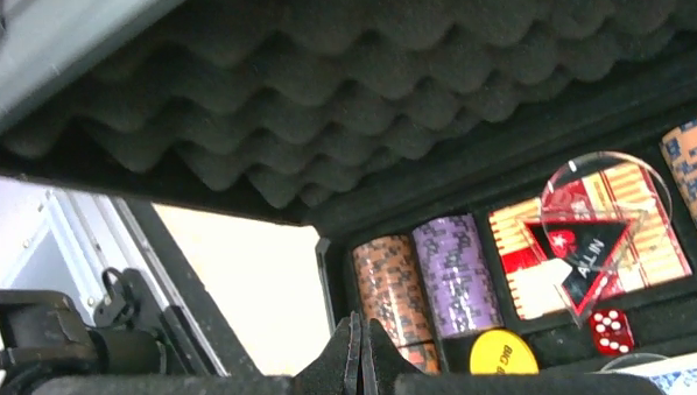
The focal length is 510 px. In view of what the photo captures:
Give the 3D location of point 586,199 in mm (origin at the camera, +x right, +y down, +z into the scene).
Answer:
(132, 1, 273)

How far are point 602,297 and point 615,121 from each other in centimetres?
9.4

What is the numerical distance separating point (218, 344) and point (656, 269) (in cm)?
34.2

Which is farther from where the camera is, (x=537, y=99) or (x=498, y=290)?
(x=498, y=290)

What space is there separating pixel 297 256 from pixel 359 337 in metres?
0.30

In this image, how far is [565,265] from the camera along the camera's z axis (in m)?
0.27

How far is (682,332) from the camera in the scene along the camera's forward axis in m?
0.25

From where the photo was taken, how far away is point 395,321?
30.7 centimetres

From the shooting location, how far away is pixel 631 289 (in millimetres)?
258

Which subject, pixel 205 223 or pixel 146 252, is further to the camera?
pixel 146 252

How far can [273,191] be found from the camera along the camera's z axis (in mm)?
284

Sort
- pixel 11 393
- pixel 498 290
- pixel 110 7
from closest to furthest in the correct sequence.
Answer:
pixel 110 7, pixel 498 290, pixel 11 393

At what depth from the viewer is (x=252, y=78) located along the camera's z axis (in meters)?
0.19

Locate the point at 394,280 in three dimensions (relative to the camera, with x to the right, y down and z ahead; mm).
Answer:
(29, 52, 316)

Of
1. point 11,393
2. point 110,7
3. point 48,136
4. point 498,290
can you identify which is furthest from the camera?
point 11,393

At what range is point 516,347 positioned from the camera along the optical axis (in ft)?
0.92

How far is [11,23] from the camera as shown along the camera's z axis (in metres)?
0.16

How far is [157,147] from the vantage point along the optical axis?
207mm

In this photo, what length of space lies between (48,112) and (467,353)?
0.25 m

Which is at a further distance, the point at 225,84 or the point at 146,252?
the point at 146,252

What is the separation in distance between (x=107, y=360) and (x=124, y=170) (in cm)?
25.9

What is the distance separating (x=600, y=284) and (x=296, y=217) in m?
0.18

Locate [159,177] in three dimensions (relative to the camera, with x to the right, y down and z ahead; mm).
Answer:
(-84, -9, 228)
